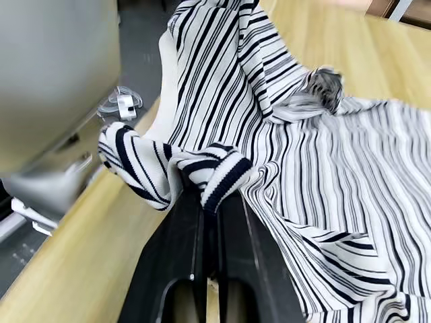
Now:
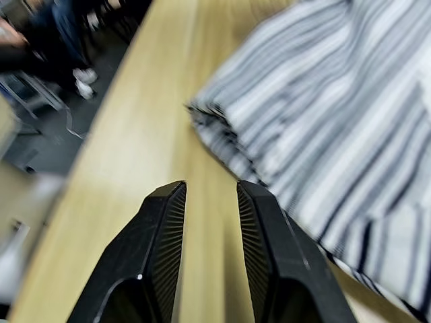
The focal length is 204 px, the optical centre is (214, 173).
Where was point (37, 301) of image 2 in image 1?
[87, 219]
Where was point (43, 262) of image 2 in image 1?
[96, 191]
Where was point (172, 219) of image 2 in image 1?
on the gripper
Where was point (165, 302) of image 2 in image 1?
on the gripper
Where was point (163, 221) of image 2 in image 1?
on the gripper
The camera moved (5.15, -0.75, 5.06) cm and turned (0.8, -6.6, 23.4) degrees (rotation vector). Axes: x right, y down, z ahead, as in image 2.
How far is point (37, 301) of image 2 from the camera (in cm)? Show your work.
Same point in image 1: (87, 219)
Lens distortion: small
Without the rotation = (87, 219) rotated by (-0.8, 6.6, -23.4) degrees = (144, 259)
Disparity in x = 144 − 37 = 107 px
Pixels from centre = 144 − 214 = -70 px
Depth = (focal length × move right − pixels from centre × move ahead) / disparity = (204 × 5.15 − (-70) × 5.06) / 107 = (1050.6 − (-354.2)) / 107 = 1404.8 / 107 = 13.1 cm
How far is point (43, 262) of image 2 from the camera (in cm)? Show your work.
Same point in image 1: (96, 191)
Lens distortion: small
Without the rotation = (96, 191) rotated by (-0.8, 6.6, -23.4) degrees = (141, 231)
Disparity in x = 141 − 43 = 98 px
Pixels from centre = 141 − 214 = -73 px
Depth = (focal length × move right − pixels from centre × move ahead) / disparity = (204 × 5.15 − (-73) × 5.06) / 98 = (1050.6 − (-369.38)) / 98 = 1419.98 / 98 = 14.5 cm
